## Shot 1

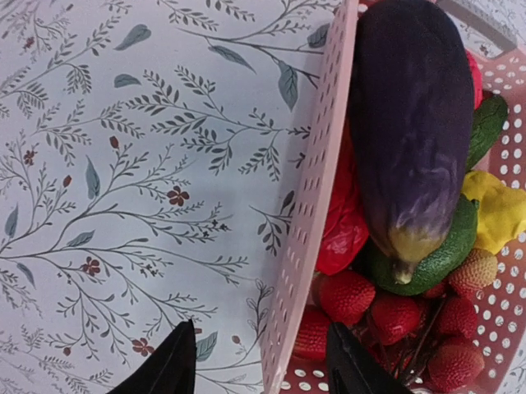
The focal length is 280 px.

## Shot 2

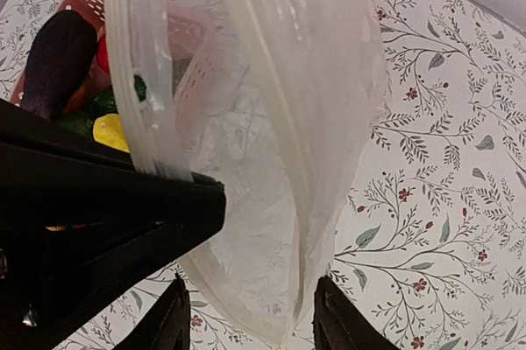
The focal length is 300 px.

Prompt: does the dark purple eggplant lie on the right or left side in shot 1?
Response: right

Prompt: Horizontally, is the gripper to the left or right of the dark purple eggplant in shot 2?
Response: right

